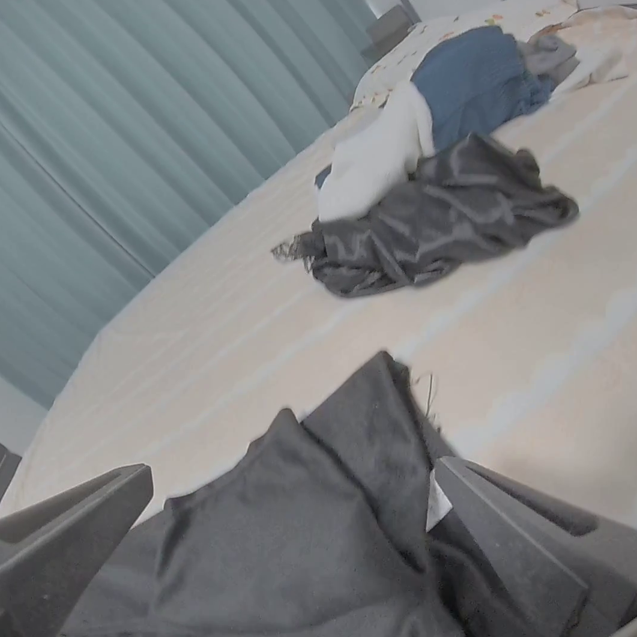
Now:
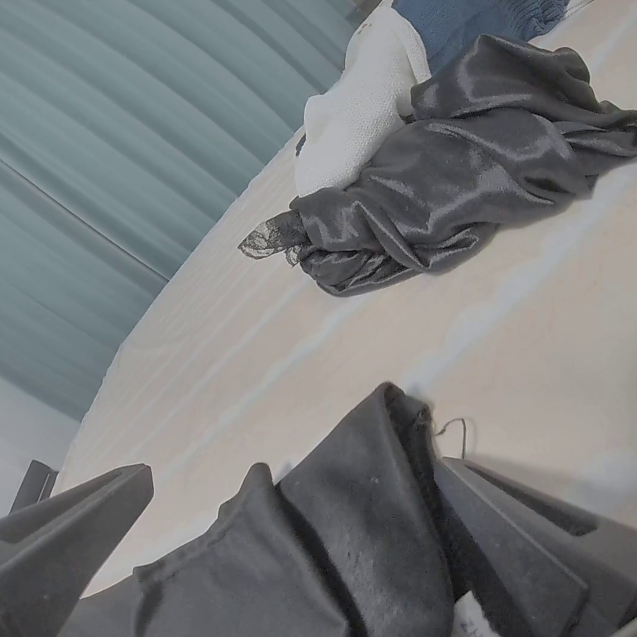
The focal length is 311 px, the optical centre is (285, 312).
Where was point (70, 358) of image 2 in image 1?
[43, 340]
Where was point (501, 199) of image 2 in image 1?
[466, 244]
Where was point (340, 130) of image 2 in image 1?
[359, 175]
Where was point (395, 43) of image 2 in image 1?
[410, 114]
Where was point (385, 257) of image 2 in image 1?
[382, 273]
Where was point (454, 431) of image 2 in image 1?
[424, 381]
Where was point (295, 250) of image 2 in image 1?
[311, 260]
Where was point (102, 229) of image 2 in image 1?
[96, 216]
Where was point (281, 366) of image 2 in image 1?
[294, 347]
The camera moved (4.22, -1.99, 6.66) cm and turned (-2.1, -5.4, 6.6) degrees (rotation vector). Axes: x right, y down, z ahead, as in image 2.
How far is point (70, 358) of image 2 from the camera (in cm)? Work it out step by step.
Match in image 1: (43, 340)
Lens distortion: too large to triangulate
Depth by eye ≈ 190.4 cm
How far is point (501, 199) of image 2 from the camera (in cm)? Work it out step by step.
Match in image 1: (466, 244)
Lens distortion: too large to triangulate
Depth by eye ≈ 12.0 cm
